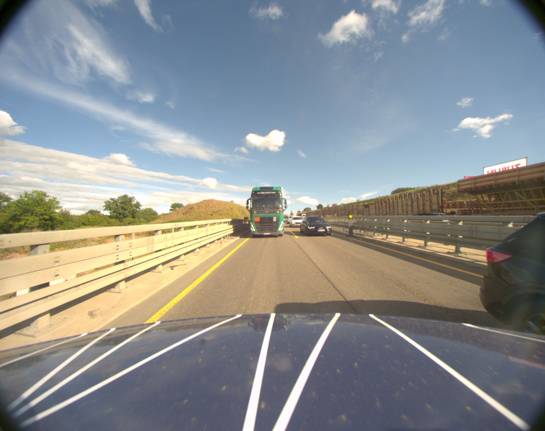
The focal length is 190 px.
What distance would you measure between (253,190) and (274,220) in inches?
107

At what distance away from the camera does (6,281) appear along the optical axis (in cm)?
215

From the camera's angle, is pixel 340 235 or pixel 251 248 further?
pixel 340 235

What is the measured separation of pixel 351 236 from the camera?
12929 millimetres

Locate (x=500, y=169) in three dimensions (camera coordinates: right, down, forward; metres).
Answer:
(22.30, -4.68, 18.77)

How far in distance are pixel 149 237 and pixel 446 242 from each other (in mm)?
9410

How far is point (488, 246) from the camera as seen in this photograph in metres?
2.33

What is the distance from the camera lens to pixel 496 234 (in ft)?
7.53

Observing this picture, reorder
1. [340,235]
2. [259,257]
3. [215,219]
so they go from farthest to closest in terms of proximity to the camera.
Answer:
1. [215,219]
2. [340,235]
3. [259,257]

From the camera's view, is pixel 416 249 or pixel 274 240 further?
pixel 274 240

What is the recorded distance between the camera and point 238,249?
9.72m

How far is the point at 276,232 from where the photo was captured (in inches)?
542

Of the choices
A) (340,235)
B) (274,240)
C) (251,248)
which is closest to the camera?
(251,248)

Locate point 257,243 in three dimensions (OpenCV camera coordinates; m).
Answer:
(-0.99, 1.57, 11.67)

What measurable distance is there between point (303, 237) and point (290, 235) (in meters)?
1.95

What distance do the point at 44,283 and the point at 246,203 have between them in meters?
11.5

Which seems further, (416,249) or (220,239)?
(220,239)

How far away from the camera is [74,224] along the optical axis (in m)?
75.2

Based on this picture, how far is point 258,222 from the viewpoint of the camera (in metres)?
13.3

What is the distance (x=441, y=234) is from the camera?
6908 mm

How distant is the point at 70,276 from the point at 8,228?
121130mm

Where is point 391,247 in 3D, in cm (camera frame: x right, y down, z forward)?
(552, 141, 896)

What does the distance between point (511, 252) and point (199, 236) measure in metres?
7.92
